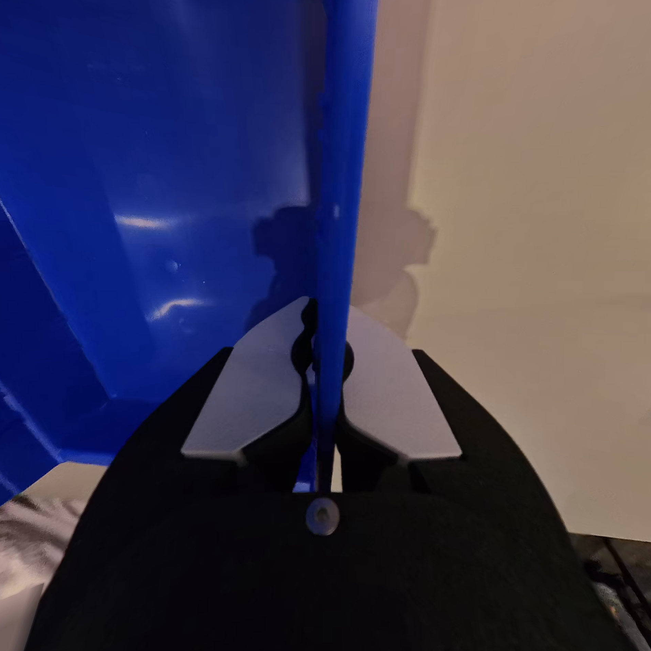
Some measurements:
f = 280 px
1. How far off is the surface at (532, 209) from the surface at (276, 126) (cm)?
12.7 centimeters
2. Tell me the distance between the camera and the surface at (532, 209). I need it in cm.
13.3 centimeters
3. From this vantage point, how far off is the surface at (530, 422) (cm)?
21.2 centimeters
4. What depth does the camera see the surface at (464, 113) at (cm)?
11.6 centimeters
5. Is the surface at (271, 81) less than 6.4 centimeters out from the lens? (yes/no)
no
